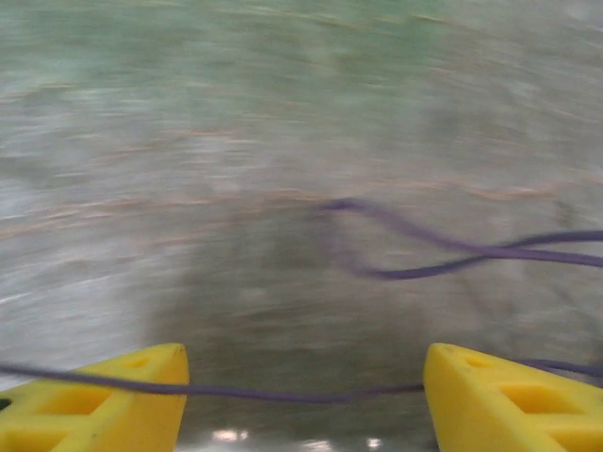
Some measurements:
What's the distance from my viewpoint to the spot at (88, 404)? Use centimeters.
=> 7.2
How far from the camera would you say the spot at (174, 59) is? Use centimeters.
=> 10.7
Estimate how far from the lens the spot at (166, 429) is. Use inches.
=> 3.2
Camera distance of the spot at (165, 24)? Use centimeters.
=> 10.7
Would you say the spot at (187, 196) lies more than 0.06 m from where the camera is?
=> Yes
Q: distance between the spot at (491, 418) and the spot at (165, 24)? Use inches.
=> 5.0
